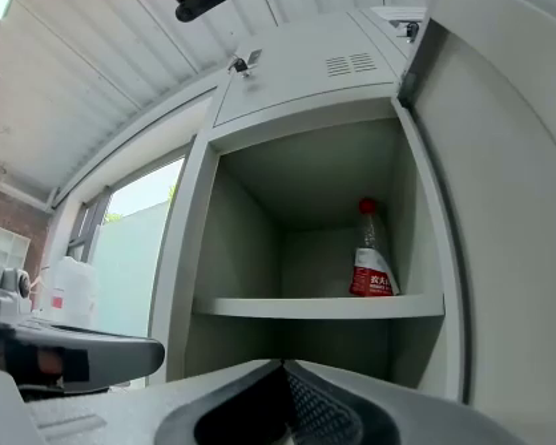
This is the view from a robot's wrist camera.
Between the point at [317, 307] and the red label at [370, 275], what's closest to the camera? The point at [317, 307]
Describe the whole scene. A pale grey metal cabinet has an open compartment with a red-capped plastic bottle on its shelf. A window and a white jug are off to the left, under a ribbed white ceiling. Dark gripper parts show along the bottom edge.
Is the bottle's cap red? Yes, it's red.
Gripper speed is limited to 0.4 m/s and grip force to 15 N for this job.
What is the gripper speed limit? The gripper speed limit is 0.4 m/s.
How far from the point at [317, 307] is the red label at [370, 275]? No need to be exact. Roughly 19 centimeters
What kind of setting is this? It is an indoor room with a pale metal cabinet standing near a window.
